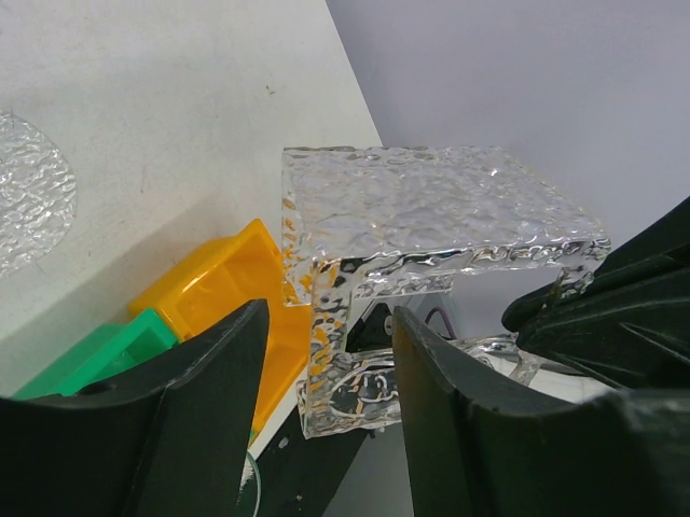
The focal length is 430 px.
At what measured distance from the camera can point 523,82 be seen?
0.567 metres

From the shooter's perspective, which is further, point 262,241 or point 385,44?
point 385,44

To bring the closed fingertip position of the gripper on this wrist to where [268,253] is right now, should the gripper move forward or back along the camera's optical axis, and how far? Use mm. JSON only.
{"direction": "forward", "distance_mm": 229}

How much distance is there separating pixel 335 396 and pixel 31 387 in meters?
0.255

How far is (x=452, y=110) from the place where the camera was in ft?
2.083

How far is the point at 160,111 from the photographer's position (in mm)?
388

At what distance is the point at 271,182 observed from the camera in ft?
1.601

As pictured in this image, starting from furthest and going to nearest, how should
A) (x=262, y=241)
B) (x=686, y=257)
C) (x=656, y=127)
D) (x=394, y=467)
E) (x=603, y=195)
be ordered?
(x=394, y=467)
(x=603, y=195)
(x=656, y=127)
(x=262, y=241)
(x=686, y=257)

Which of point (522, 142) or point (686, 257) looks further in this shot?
point (522, 142)

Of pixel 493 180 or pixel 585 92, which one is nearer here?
pixel 493 180

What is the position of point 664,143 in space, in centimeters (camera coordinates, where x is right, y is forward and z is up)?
(40.4, 52.6, 15.0)

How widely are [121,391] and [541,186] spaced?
0.517 ft

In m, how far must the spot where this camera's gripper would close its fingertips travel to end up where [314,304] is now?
0.022

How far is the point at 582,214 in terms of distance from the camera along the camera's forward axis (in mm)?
149

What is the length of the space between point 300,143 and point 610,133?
0.405 metres

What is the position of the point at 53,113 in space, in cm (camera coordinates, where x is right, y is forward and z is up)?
(-22.1, 32.0, 11.5)

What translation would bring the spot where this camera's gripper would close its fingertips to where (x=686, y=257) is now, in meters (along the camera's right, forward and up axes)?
(0.134, 0.008, 0.019)

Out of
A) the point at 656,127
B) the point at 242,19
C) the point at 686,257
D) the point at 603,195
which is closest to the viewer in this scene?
the point at 686,257

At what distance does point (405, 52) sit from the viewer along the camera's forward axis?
2.028ft

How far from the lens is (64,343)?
1.040 ft

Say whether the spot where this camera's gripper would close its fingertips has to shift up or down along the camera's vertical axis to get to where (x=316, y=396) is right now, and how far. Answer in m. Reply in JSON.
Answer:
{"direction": "down", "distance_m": 0.033}

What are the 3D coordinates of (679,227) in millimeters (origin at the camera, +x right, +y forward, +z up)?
(130, 162, 14)

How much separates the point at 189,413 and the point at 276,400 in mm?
358

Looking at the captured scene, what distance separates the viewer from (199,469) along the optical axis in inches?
3.25

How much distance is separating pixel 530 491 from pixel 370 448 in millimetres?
607

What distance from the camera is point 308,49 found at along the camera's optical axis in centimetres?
55.3

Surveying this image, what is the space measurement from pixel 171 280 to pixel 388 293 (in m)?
0.275
